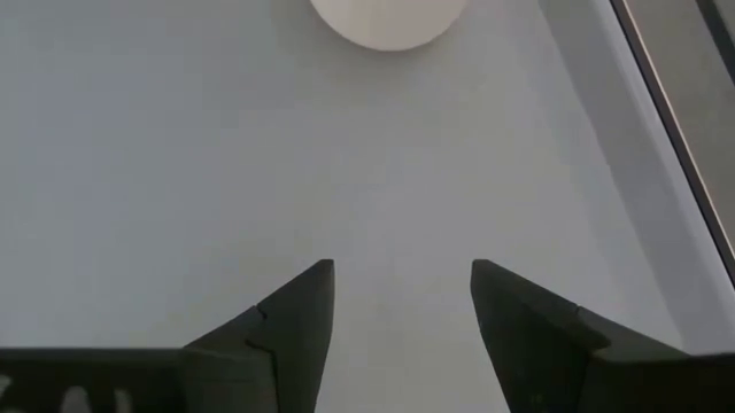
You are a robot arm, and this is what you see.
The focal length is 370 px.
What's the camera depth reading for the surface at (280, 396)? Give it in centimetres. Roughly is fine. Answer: around 6 centimetres
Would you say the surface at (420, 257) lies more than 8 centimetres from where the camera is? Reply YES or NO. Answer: YES
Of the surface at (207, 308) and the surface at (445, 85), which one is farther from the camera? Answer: the surface at (445, 85)
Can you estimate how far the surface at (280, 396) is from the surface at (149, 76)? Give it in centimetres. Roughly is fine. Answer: around 17 centimetres
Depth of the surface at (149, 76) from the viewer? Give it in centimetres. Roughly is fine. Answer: around 17 centimetres
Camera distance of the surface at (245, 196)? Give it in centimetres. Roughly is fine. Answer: around 17 centimetres
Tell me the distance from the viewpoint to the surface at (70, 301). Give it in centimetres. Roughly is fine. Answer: around 16 centimetres
